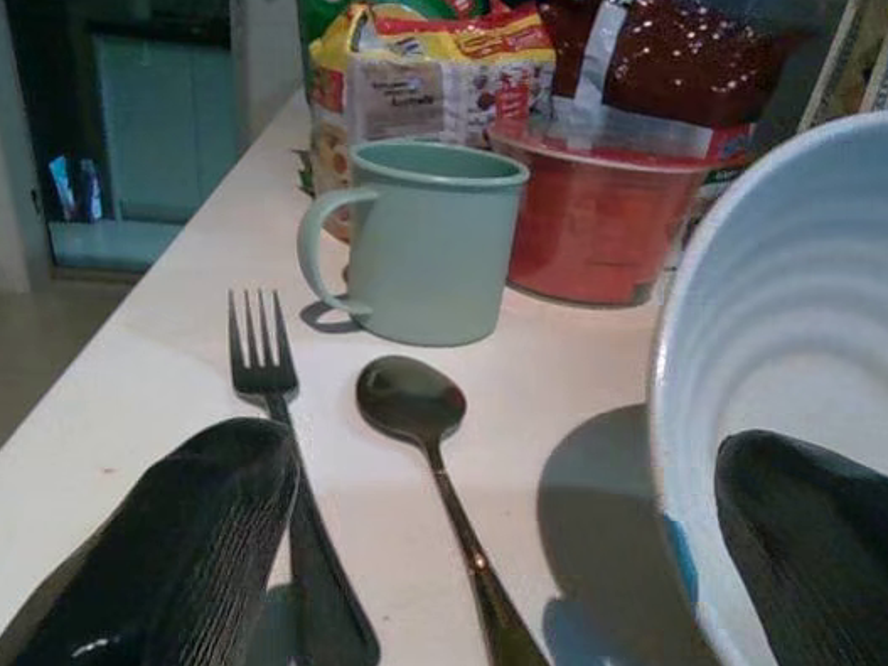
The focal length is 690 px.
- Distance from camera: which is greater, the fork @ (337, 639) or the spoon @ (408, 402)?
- The spoon.
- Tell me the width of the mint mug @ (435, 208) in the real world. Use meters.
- 0.098 meters.
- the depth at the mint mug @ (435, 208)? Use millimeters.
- 292 millimeters.
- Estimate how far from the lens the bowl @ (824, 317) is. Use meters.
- 0.196 meters.
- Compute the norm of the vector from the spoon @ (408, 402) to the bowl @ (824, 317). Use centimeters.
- 14.9 centimeters.
